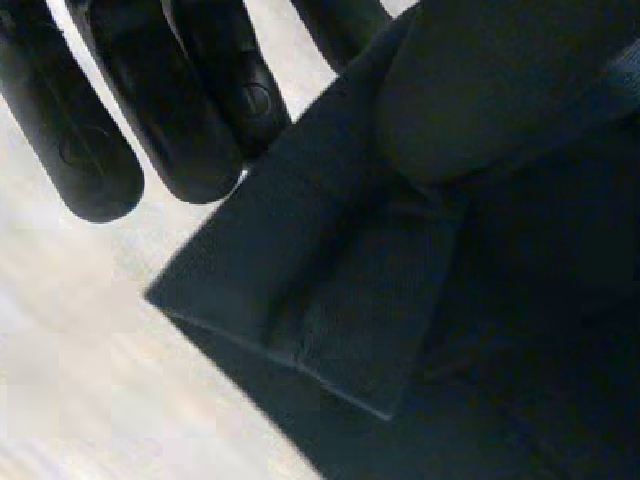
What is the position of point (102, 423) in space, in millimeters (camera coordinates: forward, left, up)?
(536, 185, -155)

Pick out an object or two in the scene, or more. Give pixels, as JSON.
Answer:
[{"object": "cloth", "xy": [528, 350]}]

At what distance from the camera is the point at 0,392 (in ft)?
1.685

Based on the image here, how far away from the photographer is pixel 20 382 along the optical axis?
51.6 cm

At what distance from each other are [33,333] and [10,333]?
18 mm

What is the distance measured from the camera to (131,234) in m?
0.524

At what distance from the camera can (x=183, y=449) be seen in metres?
0.554

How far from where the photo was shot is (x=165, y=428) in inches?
21.59

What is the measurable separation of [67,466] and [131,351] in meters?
0.110

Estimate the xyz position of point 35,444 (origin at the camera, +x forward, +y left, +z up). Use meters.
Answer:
(0.525, 0.238, -0.172)

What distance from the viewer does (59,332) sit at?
519mm

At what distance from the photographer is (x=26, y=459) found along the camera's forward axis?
524mm

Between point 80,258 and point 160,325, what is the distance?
0.087m

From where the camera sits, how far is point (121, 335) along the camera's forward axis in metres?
0.531
